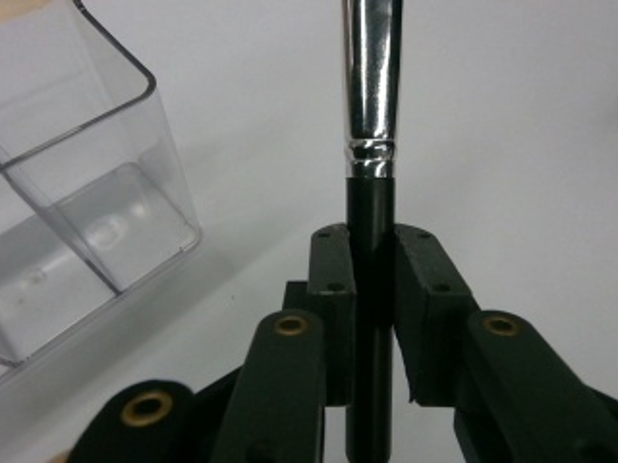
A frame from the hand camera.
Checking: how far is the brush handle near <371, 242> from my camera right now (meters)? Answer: 0.09 m
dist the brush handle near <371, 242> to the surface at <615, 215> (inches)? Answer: 8 in
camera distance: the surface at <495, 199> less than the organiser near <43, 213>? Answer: no
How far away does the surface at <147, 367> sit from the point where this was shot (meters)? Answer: 0.17 m
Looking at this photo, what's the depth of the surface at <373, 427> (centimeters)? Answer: 9 cm
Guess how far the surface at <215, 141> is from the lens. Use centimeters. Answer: 22 cm
